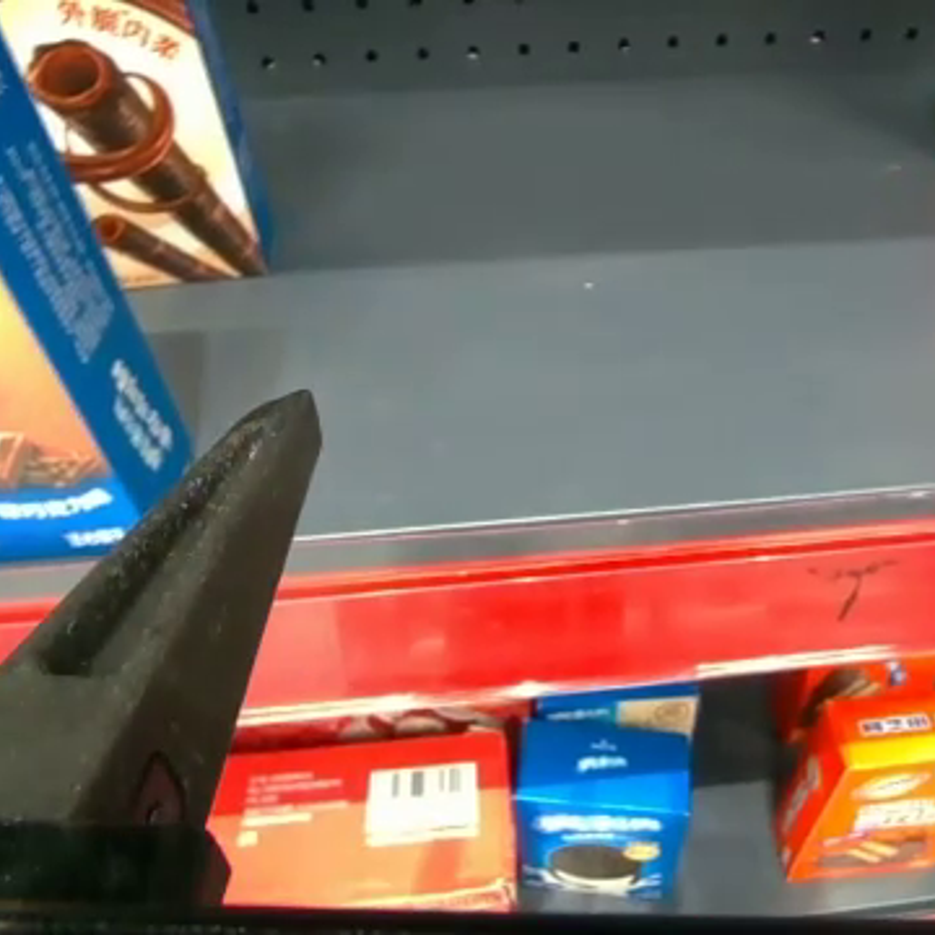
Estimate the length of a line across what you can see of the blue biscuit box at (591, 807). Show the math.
Actual span ≈ 8.9 cm
Endpoints: (519, 800), (686, 817)
Span in the image = sqrt((686 - 519)^2 + (817 - 800)^2) = 168 px
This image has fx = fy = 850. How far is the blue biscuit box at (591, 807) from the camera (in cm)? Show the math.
Depth = focal length * actual span / span in the image = 850 * 8.9 / 168 = 45.0 cm
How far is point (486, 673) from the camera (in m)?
0.223
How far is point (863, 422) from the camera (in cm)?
24.8
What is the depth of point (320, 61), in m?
0.398
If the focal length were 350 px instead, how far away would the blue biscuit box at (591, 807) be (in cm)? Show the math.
Depth = focal length * actual span / span in the image = 350 * 8.9 / 168 = 18.5 cm
